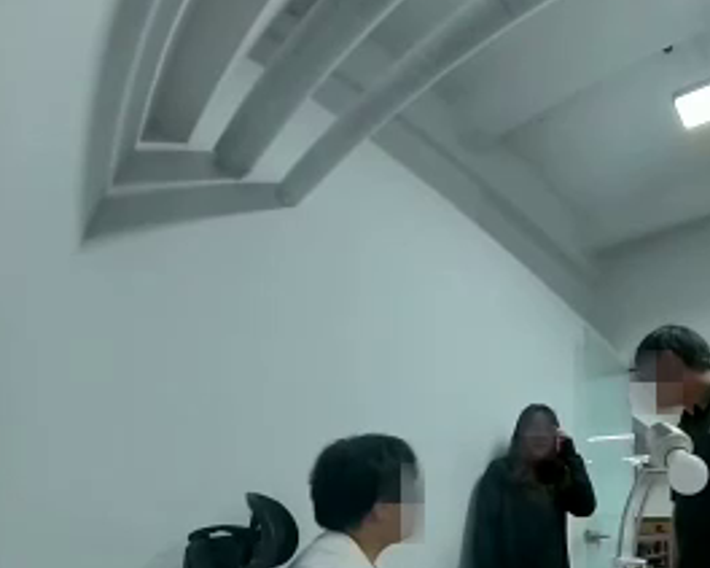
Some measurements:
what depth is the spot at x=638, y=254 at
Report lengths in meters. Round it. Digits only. 3.1
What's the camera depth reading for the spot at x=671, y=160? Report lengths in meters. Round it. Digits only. 2.4
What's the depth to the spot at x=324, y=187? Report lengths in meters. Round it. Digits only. 1.6
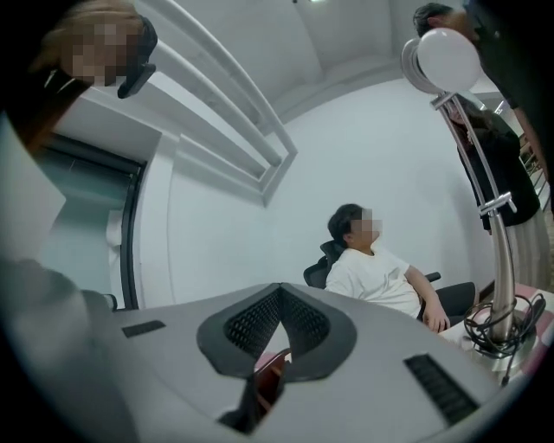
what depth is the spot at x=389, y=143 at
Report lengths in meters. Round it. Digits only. 0.9
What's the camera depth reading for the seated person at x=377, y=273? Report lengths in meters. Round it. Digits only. 0.5
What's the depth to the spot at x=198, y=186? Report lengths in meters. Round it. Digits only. 0.7
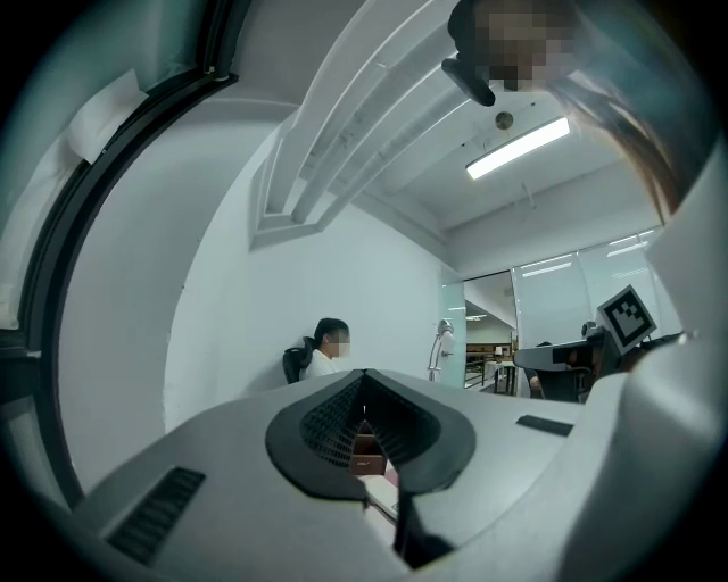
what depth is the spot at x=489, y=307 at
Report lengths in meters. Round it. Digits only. 3.8
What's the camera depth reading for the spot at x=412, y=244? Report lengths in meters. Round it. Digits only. 2.4
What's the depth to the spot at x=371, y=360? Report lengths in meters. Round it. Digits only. 1.6
